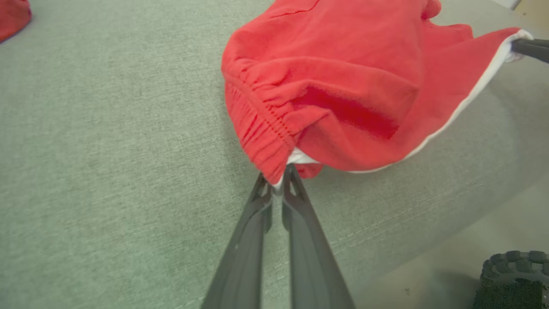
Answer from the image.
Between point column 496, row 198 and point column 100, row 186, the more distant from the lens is point column 496, row 198.
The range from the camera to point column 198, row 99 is 154 mm.
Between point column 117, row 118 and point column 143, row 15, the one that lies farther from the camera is point column 143, row 15.
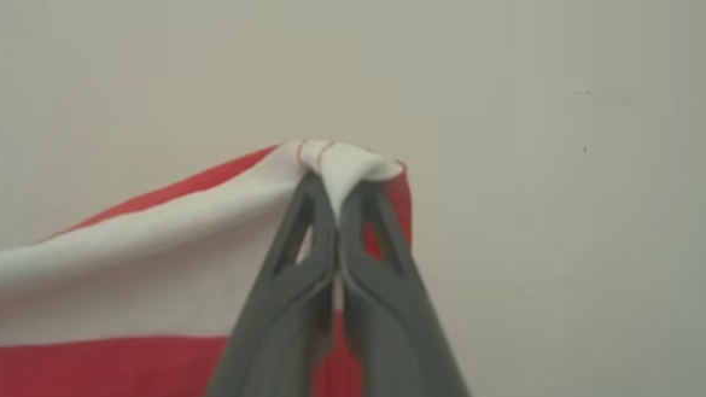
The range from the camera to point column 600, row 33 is 250 mm.
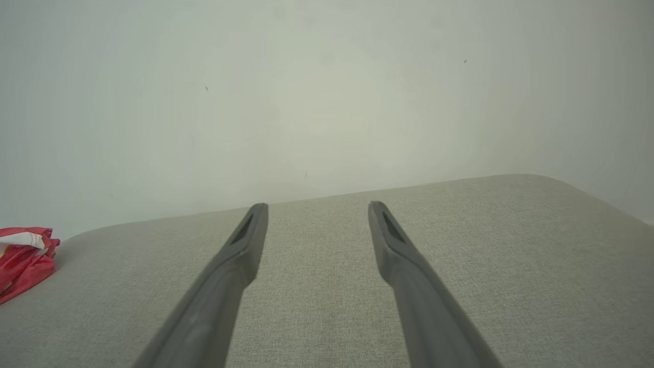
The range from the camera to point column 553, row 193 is 380 mm.
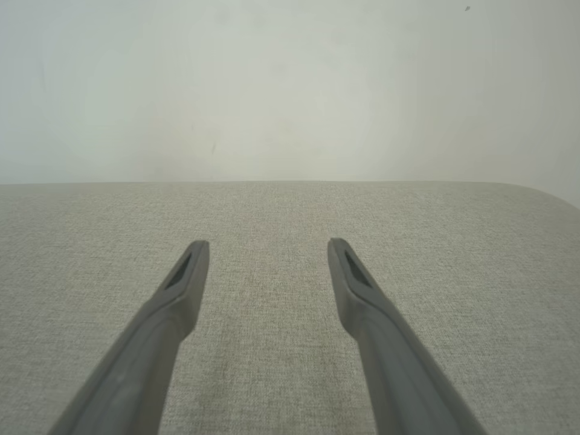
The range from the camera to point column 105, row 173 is 532 mm.
